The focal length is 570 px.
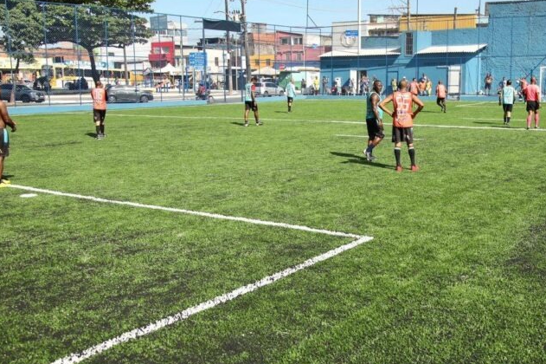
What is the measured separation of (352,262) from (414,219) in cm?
197

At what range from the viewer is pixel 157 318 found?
15.3 ft

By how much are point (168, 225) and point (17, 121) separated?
22505 millimetres

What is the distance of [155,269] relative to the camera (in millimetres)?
5866

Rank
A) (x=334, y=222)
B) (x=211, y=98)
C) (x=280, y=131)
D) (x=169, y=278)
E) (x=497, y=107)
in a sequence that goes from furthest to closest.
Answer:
(x=211, y=98) → (x=497, y=107) → (x=280, y=131) → (x=334, y=222) → (x=169, y=278)

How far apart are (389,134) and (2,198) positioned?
1209 centimetres

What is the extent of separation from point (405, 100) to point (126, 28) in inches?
1229

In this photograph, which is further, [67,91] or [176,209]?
[67,91]

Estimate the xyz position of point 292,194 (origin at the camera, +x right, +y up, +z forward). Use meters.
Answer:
(0.32, -0.21, 9.40)

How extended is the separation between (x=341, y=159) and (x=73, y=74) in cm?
4458

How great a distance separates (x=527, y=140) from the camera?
1621cm

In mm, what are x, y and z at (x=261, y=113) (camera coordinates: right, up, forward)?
(-578, 3744, 31715)

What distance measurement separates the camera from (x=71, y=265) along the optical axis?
241 inches

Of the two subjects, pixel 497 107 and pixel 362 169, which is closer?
pixel 362 169

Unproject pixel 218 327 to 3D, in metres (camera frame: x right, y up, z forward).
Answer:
(-0.41, -1.12, 4.44)

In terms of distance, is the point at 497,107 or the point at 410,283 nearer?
the point at 410,283

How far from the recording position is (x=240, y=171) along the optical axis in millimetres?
11986

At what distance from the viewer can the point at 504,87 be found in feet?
71.7

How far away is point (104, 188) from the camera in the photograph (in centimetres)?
1039

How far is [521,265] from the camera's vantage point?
5.51 metres

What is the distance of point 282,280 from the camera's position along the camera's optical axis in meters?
5.41

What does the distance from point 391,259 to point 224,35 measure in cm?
3970

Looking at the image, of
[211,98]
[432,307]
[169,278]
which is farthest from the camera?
[211,98]
